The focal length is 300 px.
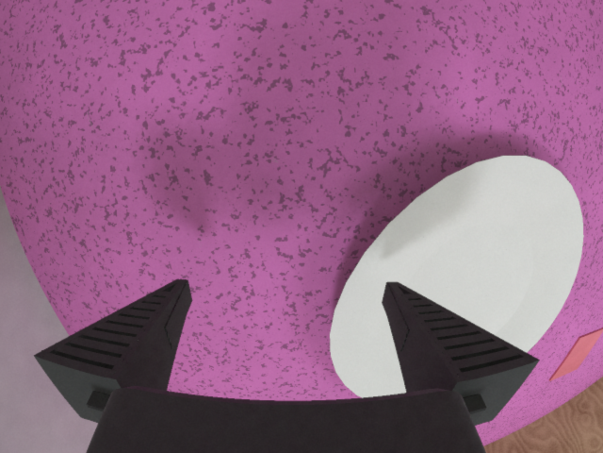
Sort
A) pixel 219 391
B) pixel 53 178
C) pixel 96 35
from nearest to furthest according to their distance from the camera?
pixel 96 35, pixel 53 178, pixel 219 391

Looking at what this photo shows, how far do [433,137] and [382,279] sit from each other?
78 millimetres

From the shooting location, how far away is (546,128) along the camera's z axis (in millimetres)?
133

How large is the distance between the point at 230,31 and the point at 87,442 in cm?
30.0

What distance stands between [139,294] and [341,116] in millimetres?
153

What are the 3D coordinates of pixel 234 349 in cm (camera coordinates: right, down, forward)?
(-4.4, 8.2, 18.2)

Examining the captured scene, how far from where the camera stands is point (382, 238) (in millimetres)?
133

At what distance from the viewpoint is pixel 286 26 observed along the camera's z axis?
110 mm

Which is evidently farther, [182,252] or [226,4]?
[182,252]

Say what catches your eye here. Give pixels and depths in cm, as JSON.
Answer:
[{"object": "plate", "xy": [465, 262], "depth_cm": 16.1}, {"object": "tile", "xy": [577, 353], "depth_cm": 24.5}]

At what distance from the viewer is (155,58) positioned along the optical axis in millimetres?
110

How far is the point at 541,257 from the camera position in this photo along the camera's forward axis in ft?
0.537

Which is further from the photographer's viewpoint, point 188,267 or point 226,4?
point 188,267

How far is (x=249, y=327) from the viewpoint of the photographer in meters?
0.174

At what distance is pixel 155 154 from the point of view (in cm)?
12.8

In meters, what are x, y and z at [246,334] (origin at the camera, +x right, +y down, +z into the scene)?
(-0.035, 0.068, 0.176)

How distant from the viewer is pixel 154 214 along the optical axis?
0.461 ft

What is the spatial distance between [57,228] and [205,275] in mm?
101
